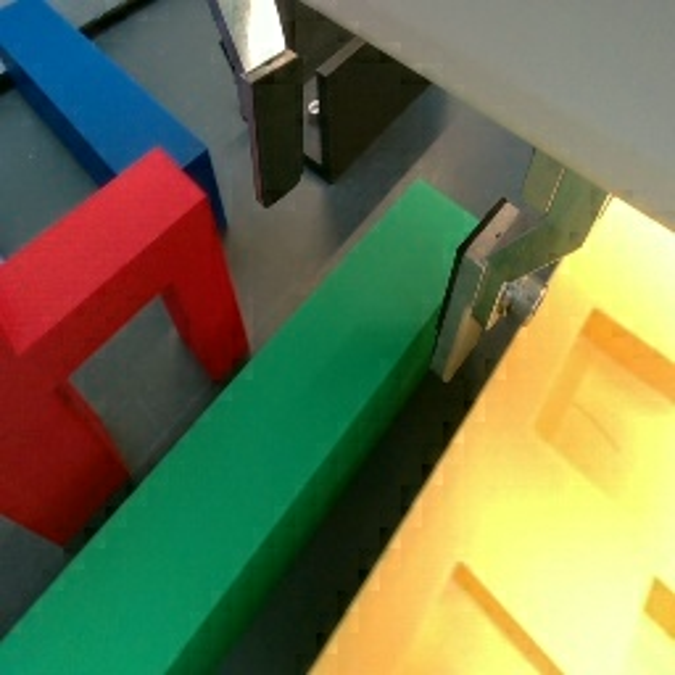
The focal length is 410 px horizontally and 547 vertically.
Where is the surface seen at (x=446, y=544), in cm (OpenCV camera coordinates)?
(2.8, 3.6, 9.7)

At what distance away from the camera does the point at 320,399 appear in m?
0.134

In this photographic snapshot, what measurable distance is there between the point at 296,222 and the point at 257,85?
0.337 feet

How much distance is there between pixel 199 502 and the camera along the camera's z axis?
0.399 ft

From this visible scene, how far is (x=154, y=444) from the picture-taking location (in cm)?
17.0

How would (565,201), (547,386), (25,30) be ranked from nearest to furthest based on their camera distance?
(565,201) → (547,386) → (25,30)

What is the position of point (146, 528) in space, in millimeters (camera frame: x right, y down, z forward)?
(-53, 41, 119)

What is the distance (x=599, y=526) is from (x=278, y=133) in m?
0.121

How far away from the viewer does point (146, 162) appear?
0.143 meters

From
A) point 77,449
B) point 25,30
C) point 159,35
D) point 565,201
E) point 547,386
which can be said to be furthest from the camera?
point 159,35

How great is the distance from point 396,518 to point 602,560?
0.071 metres

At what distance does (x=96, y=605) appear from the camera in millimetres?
111

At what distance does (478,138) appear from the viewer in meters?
0.244

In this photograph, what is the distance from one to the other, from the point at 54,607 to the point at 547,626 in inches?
4.89

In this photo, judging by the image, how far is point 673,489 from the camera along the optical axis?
0.109 metres

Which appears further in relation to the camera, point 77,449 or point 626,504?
point 77,449

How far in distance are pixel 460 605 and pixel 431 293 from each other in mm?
80

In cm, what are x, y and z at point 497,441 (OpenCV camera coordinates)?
(4.4, 2.0, 10.7)

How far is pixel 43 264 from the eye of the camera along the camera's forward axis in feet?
0.407

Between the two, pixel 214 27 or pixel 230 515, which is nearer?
pixel 230 515

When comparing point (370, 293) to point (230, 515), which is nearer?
point (230, 515)

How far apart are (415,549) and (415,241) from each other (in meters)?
0.094

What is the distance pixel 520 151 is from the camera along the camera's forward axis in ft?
0.781
